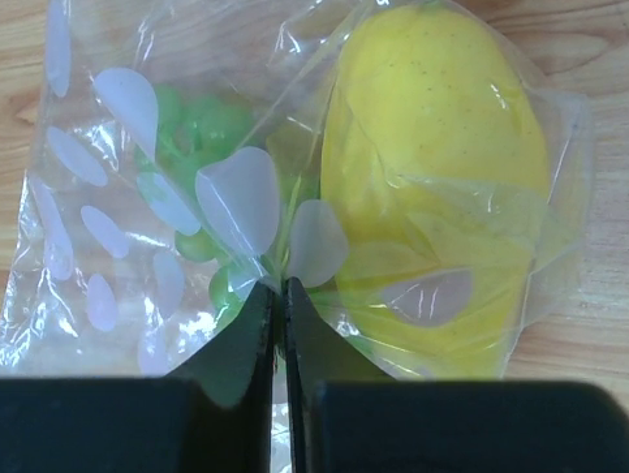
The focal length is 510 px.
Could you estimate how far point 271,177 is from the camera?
0.168 m

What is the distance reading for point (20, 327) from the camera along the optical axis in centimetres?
28.9

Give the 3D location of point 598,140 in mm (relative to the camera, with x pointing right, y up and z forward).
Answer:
(91, 31, 165)

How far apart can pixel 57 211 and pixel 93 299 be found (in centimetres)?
4.9

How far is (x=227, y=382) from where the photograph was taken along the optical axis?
77mm

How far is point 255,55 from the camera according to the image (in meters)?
0.187

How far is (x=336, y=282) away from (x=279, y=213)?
29 mm

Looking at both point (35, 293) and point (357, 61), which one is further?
point (35, 293)

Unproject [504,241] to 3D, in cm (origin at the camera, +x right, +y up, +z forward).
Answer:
(5.4, -0.1, 14.8)

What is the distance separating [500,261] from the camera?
5.90 inches

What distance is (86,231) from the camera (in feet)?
0.813

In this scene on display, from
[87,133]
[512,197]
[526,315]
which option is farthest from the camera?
[87,133]

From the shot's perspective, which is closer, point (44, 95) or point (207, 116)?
point (207, 116)

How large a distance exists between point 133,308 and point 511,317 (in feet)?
0.592

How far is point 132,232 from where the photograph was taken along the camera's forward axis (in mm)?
235

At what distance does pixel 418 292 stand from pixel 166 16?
0.145 m

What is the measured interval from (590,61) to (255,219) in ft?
0.379

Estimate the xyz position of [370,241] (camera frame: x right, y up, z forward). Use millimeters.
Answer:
(16, -1, 147)

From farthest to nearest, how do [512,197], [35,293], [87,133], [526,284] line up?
[35,293]
[87,133]
[526,284]
[512,197]

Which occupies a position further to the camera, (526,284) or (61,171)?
(61,171)

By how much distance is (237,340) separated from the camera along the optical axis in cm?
9.7

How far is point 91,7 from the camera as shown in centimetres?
20.7

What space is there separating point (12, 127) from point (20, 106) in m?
0.013
